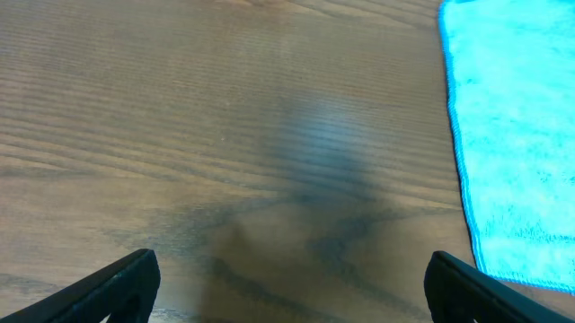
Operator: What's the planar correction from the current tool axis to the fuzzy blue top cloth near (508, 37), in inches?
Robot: Right: 8.6 in / up: 2.3 in.
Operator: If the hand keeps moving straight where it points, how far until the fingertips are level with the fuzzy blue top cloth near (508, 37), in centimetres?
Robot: 24.6 cm.
